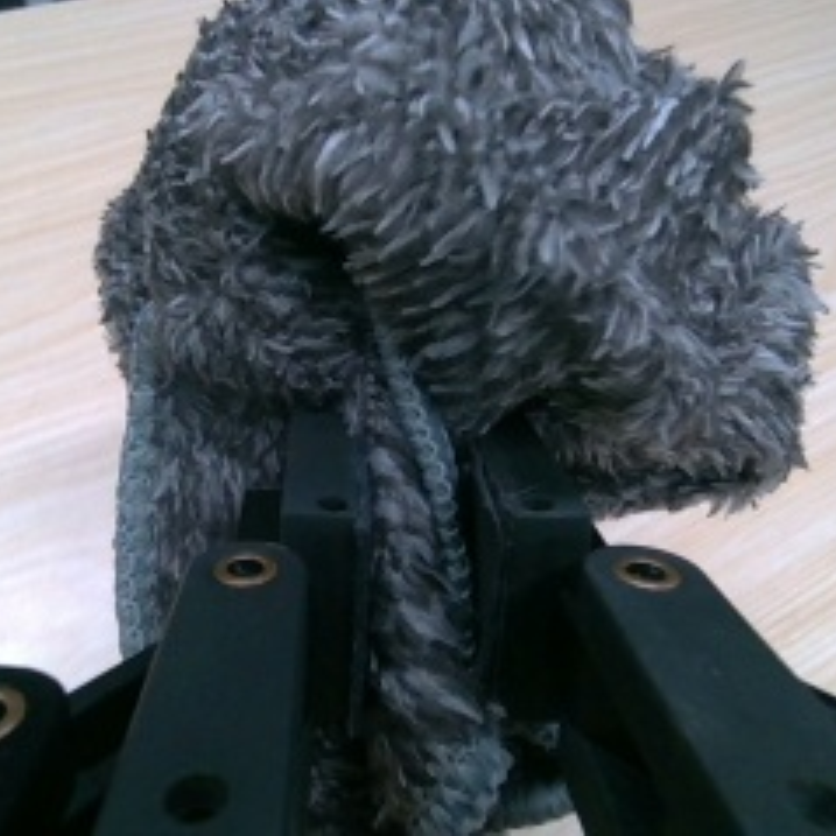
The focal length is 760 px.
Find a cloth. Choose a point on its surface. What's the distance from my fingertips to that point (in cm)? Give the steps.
Where the fingertips would meet: pixel (400, 467), depth ~ 11.4 cm
Cloth: pixel (435, 236), depth ~ 7.8 cm
Ahead = object depth - fingertip depth = 7.8 - 11.4 = -3.6 cm
Right of the fingertips ~ 0.1 cm
Down from the fingertips ~ -2.6 cm
Straight-line distance = sqrt(ahead**2 + right**2 + down**2) = sqrt((-3.6)**2 + 0.1**2 + (-2.6)**2) = 4.4 cm
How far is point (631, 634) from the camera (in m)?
0.063
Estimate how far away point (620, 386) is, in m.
0.084
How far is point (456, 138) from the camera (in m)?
0.078
